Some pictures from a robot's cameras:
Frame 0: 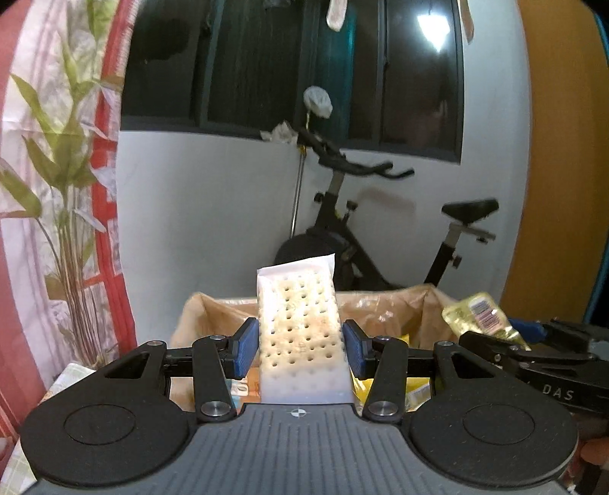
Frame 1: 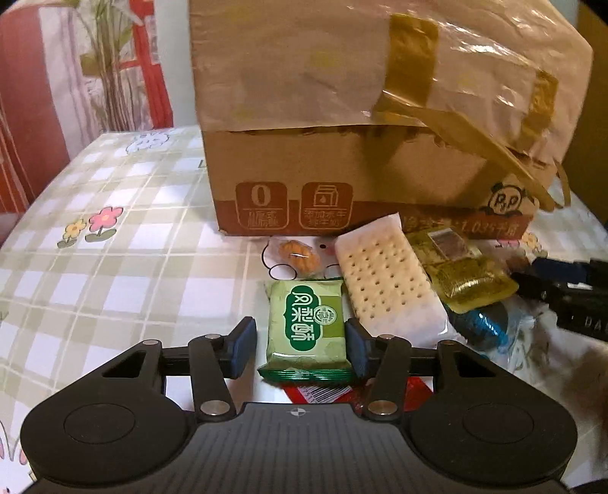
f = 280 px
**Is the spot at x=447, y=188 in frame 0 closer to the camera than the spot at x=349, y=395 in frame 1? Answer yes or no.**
No

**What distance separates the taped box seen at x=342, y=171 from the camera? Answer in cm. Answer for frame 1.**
17.4 cm

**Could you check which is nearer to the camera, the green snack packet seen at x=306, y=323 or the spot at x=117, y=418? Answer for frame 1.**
The spot at x=117, y=418

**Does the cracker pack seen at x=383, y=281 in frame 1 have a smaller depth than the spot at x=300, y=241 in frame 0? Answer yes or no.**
Yes

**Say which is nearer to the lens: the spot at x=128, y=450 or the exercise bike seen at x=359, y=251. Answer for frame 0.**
The spot at x=128, y=450

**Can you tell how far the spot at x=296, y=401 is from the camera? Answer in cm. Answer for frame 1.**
13.1 cm

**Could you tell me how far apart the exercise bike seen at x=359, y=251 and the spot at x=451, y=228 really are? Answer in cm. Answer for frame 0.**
42.8 cm

